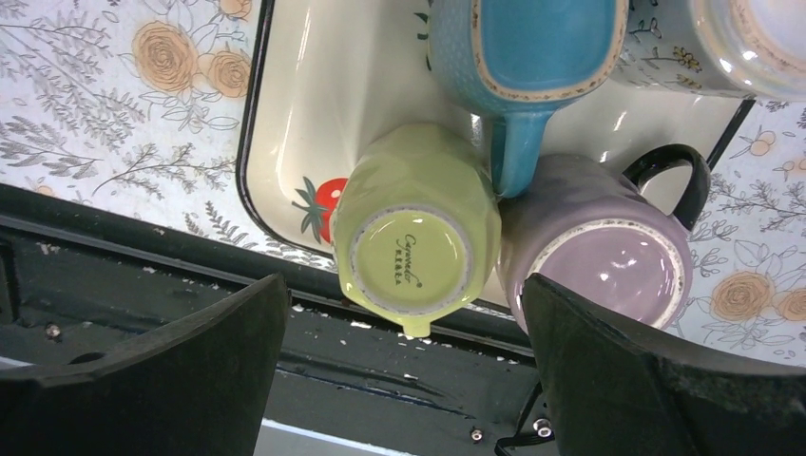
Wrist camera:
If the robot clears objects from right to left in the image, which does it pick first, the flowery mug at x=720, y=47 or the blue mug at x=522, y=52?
the flowery mug
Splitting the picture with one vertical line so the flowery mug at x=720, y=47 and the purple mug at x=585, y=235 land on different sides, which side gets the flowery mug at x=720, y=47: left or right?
right
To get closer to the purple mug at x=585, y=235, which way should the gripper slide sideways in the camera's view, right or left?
right
